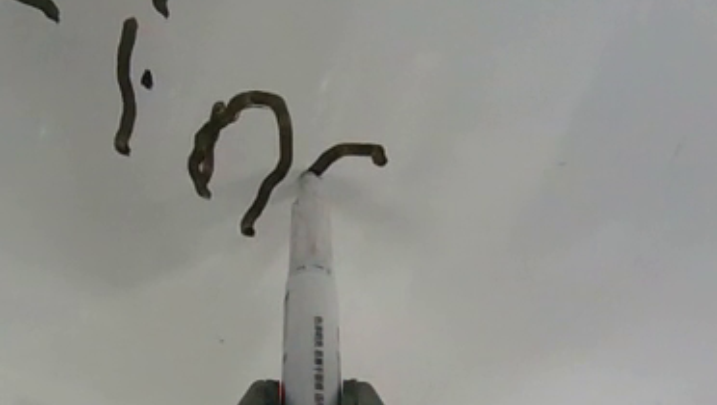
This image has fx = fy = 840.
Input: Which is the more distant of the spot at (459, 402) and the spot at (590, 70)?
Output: The spot at (459, 402).
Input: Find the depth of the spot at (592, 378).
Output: 220 millimeters.
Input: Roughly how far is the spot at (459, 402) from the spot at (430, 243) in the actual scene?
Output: 62 millimeters.
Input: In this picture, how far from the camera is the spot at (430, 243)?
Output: 190 millimeters.
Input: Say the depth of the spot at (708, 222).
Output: 183 millimeters.
